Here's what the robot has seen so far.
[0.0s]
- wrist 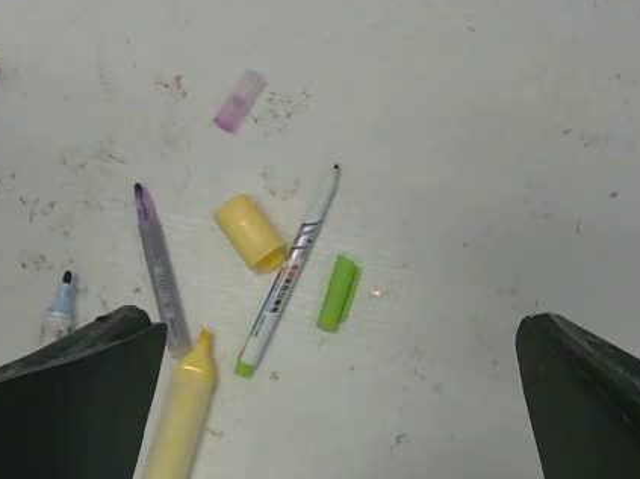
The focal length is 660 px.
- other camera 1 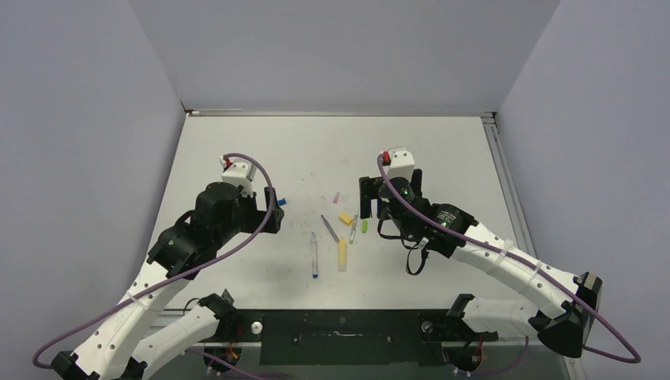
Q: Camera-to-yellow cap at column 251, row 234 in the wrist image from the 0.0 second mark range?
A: 370mm
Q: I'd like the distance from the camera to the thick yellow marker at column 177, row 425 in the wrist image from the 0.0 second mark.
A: 357mm
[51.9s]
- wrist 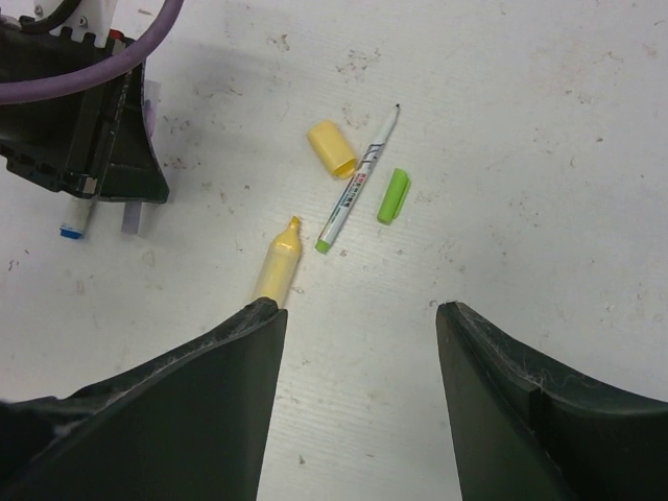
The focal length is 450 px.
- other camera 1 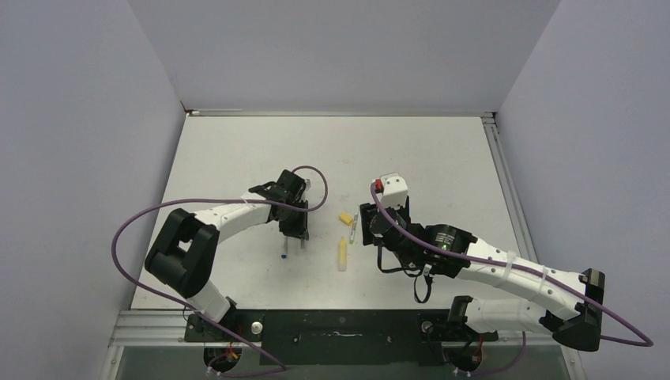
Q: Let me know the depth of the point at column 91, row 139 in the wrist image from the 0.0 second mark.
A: 408mm
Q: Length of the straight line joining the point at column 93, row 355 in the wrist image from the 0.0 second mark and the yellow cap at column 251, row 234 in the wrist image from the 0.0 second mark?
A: 260mm
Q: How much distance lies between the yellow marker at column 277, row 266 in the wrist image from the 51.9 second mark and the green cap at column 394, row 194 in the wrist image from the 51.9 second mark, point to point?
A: 104mm
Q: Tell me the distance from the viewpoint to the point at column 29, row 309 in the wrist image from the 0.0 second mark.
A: 390mm
